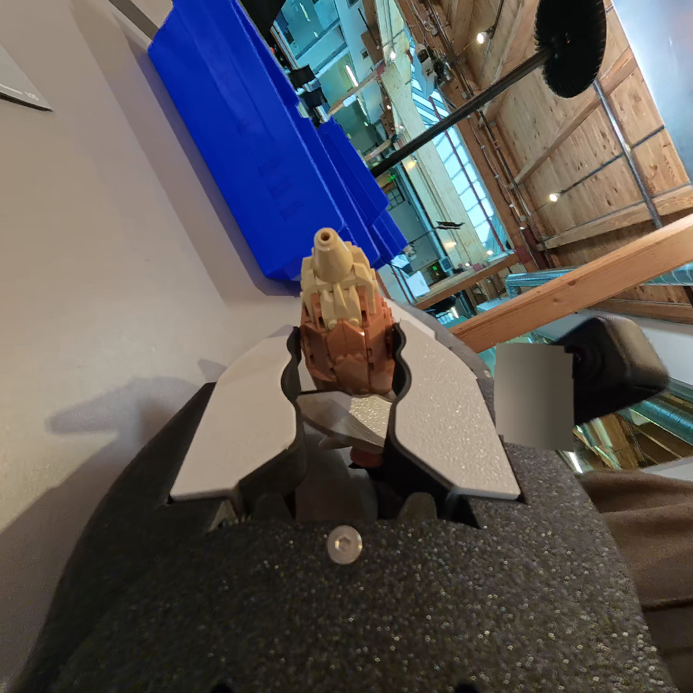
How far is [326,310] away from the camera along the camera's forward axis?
11.9 centimetres

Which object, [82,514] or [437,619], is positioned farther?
[82,514]

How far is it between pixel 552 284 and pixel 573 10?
1075mm

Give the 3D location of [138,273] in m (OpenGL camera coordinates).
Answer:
(-0.122, 0.043, -0.170)

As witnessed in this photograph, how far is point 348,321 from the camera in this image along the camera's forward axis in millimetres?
120

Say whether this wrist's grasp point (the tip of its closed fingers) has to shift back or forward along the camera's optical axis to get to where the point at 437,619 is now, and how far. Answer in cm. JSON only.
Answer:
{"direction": "back", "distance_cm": 10.2}

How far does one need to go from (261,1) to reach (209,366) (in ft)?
10.886

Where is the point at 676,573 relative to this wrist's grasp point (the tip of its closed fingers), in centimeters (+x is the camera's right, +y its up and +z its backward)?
(22.2, -16.2, -5.1)

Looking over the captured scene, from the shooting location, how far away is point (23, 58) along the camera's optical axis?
0.548 feet

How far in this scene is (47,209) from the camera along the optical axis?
140 mm

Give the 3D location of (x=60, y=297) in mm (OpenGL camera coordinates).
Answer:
(-126, 22, -129)

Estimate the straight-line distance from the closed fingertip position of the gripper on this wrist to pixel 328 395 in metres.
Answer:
0.034

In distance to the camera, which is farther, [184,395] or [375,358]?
[184,395]

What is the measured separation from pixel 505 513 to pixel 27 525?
0.138 meters

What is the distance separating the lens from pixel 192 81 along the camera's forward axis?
29.1 cm

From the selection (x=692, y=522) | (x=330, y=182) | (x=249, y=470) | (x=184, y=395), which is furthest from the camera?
(x=330, y=182)

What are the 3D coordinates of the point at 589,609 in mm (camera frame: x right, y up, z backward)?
(38, -41, -45)

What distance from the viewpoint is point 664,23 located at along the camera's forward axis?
4.611 feet

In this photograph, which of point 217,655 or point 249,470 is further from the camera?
point 249,470

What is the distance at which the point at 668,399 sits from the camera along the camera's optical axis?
2.915m

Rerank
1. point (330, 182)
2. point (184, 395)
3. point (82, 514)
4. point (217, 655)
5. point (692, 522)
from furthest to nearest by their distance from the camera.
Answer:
1. point (330, 182)
2. point (692, 522)
3. point (184, 395)
4. point (82, 514)
5. point (217, 655)

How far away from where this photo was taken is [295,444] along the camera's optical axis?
0.235 ft

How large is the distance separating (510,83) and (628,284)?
1.105 metres

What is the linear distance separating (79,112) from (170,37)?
7.41 inches

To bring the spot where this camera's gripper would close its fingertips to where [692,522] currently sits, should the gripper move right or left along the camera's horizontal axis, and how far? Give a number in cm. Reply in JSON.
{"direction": "right", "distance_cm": 26.5}

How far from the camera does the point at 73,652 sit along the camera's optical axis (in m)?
0.042

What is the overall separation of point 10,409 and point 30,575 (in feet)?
0.173
